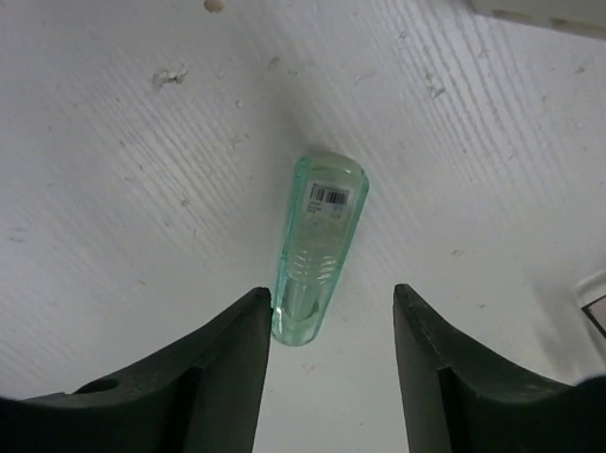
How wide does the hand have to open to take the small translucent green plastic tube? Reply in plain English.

Around 2.3 centimeters across.

